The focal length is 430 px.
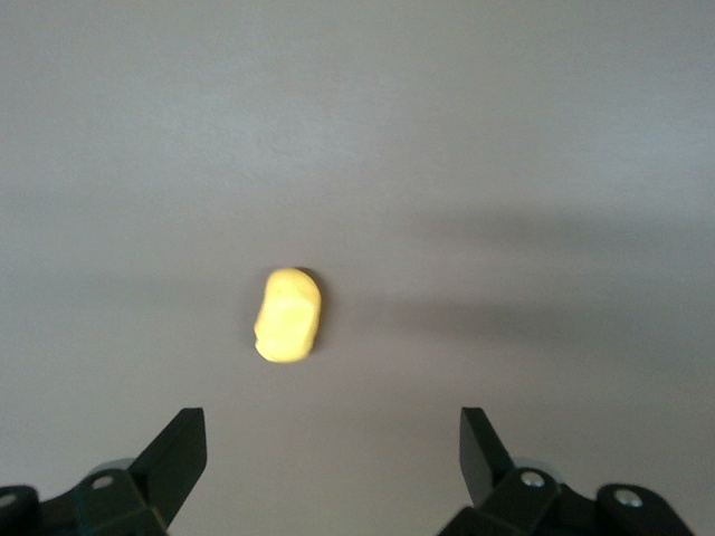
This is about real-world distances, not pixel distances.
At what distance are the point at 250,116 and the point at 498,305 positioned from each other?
0.301m

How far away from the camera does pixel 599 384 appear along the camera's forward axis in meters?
0.436

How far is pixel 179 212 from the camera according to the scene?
437 millimetres

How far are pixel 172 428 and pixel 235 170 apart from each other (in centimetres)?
33.1

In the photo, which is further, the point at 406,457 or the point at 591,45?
the point at 406,457

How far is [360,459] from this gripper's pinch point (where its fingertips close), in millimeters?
347

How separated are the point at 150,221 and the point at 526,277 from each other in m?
0.382

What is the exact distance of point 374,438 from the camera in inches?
18.58

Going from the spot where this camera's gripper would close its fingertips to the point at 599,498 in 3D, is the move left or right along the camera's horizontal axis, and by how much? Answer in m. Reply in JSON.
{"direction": "right", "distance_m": 0.065}

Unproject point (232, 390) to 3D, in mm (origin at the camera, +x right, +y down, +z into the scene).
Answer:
(-141, 130, 476)

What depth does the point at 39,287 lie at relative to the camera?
1.543 ft

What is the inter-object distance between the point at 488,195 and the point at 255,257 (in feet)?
0.776

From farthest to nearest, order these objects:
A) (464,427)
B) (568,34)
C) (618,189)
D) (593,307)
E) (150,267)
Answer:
(150,267) > (593,307) > (618,189) > (568,34) > (464,427)

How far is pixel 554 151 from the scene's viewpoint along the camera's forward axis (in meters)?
0.391

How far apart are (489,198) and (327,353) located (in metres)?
0.225

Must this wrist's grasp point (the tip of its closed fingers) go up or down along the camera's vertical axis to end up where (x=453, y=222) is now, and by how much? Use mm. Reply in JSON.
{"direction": "up", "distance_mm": 110}

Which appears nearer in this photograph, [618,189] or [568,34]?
[568,34]

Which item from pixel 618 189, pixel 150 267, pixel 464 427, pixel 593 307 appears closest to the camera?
pixel 464 427

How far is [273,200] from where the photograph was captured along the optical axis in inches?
16.74

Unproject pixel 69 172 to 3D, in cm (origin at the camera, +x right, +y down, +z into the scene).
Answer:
(-29.7, -10.2, 43.8)

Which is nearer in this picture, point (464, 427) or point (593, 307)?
point (464, 427)

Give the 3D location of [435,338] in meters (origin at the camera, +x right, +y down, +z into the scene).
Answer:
(0.075, 0.067, 0.441)

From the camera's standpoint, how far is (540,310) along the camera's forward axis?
42.5 cm

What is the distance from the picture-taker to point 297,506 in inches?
19.74

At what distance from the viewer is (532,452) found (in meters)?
0.459

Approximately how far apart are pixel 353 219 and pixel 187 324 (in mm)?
213

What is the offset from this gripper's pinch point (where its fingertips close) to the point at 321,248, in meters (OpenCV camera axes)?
(-0.029, -0.086, 0.267)
